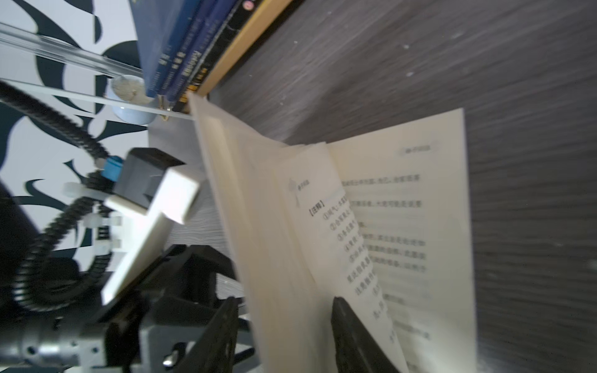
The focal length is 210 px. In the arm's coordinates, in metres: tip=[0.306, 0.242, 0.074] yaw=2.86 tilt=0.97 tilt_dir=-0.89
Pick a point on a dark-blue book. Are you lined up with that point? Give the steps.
Dark-blue book: at (173, 94)
Going straight down, the gripper lands at: (355, 274)
Offset right in the picture ≈ -0.179 m
Offset up in the picture ≈ 0.150 m
Picture right, in the arm's axes = (cos(yaw), sin(yaw)) = (cos(2.86), sin(2.86)) = (-0.961, 0.278)
Picture up, in the arm's axes = (-sin(yaw), cos(yaw)) = (-0.278, -0.961)
Move = offset right × picture right + offset up × picture up = -0.179 × (-0.961, 0.278) + 0.150 × (-0.278, -0.961) = (0.130, -0.194) m
New position = tip + move = (0.306, 0.242) + (0.130, -0.194) = (0.436, 0.048) m
Length of the move = √(0.130² + (-0.194)²) = 0.234 m
Lined up (within 0.02 m)? 0.234 ≥ 0.02, so no
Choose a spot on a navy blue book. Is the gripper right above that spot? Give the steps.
Navy blue book: at (162, 18)
Going straight down, the gripper lands at: (355, 274)
Offset right in the picture ≈ -0.115 m
Offset up in the picture ≈ 0.179 m
Picture right, in the arm's axes = (cos(yaw), sin(yaw)) = (cos(2.86), sin(2.86)) = (-0.961, 0.278)
Picture up, in the arm's axes = (-sin(yaw), cos(yaw)) = (-0.278, -0.961)
Move = offset right × picture right + offset up × picture up = -0.115 × (-0.961, 0.278) + 0.179 × (-0.278, -0.961) = (0.061, -0.204) m
New position = tip + move = (0.306, 0.242) + (0.061, -0.204) = (0.367, 0.038) m
Length of the move = √(0.061² + (-0.204)²) = 0.213 m
Lined up (within 0.02 m)? 0.213 ≥ 0.02, so no
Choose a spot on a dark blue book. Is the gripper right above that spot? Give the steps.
Dark blue book: at (171, 74)
Going straight down, the gripper lands at: (355, 274)
Offset right in the picture ≈ -0.149 m
Offset up in the picture ≈ 0.155 m
Picture right, in the arm's axes = (cos(yaw), sin(yaw)) = (cos(2.86), sin(2.86)) = (-0.961, 0.278)
Picture up, in the arm's axes = (-sin(yaw), cos(yaw)) = (-0.278, -0.961)
Move = offset right × picture right + offset up × picture up = -0.149 × (-0.961, 0.278) + 0.155 × (-0.278, -0.961) = (0.100, -0.190) m
New position = tip + move = (0.306, 0.242) + (0.100, -0.190) = (0.406, 0.052) m
Length of the move = √(0.100² + (-0.190)²) = 0.215 m
Lined up (within 0.02 m)? 0.215 ≥ 0.02, so no
